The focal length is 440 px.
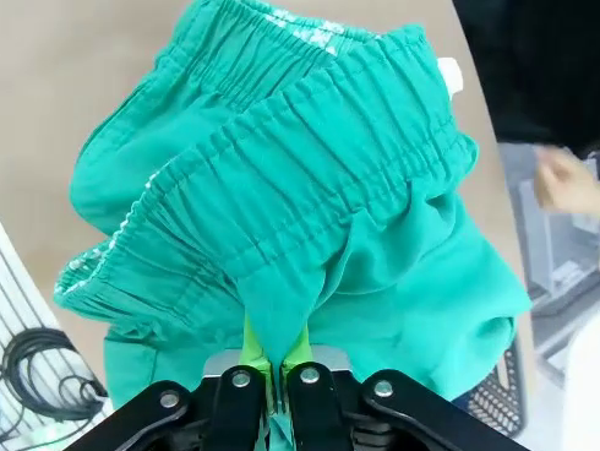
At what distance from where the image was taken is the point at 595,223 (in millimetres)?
1730

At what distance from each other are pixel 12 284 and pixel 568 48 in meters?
0.863

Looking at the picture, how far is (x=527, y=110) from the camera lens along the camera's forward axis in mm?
631

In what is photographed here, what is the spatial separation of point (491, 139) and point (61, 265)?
0.553m

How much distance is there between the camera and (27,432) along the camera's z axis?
62.2 cm

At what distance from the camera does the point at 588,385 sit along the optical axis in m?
0.801

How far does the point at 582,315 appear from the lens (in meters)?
2.037

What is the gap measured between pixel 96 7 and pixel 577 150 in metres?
0.681

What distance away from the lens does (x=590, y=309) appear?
6.693 ft

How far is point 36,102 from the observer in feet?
1.307

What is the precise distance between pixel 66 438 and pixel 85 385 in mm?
123

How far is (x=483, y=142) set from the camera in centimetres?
55.0

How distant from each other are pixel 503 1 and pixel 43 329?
859 mm

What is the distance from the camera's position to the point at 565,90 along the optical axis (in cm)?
54.4

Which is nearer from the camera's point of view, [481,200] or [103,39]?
[103,39]

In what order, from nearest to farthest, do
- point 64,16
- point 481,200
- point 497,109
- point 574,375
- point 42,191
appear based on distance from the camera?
point 64,16 → point 42,191 → point 481,200 → point 497,109 → point 574,375

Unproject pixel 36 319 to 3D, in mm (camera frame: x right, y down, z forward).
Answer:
(-398, 142, 585)

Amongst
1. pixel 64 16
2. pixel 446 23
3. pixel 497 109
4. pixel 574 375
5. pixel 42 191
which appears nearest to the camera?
pixel 64 16

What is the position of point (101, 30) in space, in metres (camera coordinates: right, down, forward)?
(-0.204, -0.202, 0.399)

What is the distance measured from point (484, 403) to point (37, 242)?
2.162 feet

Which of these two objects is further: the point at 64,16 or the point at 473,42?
the point at 473,42

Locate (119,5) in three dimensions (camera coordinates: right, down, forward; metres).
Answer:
(-0.185, -0.228, 0.398)
